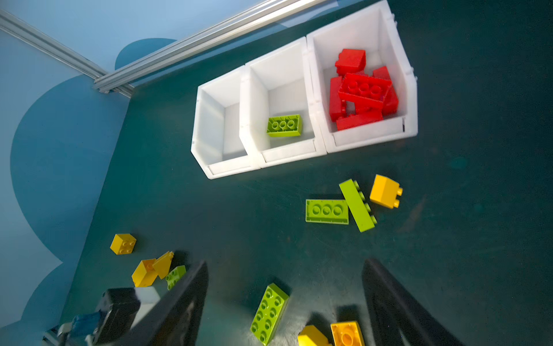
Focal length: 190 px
Q: A scanner reads this picture one horizontal line at a time, beginning with the bottom line. Which of the yellow lego seen at (x=386, y=189) or the green brick seen at (x=275, y=298) does it reach first?
A: the green brick
Q: Would cropping away the left half of this picture keep the yellow lego seen at (x=386, y=189) in view?
A: yes
Q: Annotating this image, I draw a line starting at the gripper and ending at the yellow lego seen at (x=386, y=189). Does it head right or left?
A: right
